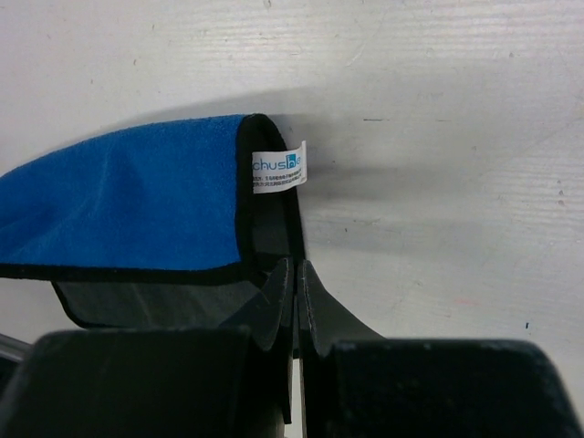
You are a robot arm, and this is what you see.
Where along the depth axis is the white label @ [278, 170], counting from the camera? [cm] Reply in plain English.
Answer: Estimated at 17.7cm.
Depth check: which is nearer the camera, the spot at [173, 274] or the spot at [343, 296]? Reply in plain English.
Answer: the spot at [173, 274]
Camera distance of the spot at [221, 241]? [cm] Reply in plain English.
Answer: Roughly 17.3cm from the viewpoint.
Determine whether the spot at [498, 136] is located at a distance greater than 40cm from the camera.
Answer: No
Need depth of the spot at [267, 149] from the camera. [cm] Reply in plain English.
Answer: I'd estimate 19.4cm.
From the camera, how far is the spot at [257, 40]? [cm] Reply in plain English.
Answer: It's 19.5cm away.
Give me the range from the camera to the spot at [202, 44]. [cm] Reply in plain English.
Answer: Estimated at 20.8cm.
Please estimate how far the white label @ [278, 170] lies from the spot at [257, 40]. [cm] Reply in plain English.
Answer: Best guess: 7.7cm.
